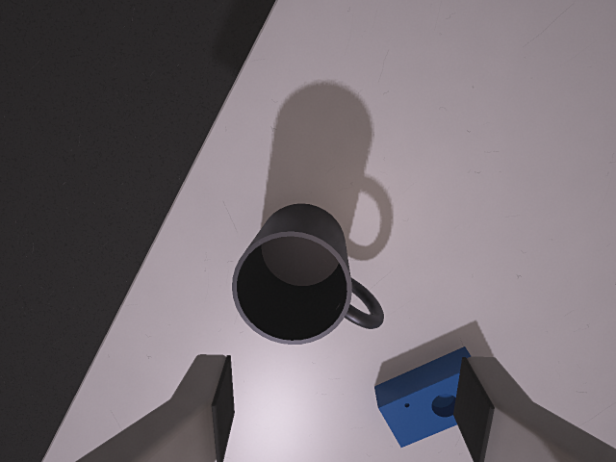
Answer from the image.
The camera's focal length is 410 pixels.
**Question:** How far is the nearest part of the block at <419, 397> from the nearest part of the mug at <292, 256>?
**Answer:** 8.8 centimetres

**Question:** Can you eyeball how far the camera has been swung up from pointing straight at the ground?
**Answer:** 14°

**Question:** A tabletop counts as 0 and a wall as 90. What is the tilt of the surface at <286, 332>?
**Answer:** 90°

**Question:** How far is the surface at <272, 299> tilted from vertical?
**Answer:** 0°

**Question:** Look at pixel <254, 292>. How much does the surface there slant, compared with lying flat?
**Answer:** 90°

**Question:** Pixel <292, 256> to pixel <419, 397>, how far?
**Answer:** 16.2 centimetres

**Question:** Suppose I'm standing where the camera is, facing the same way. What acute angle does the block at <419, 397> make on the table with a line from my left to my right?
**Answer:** 29°

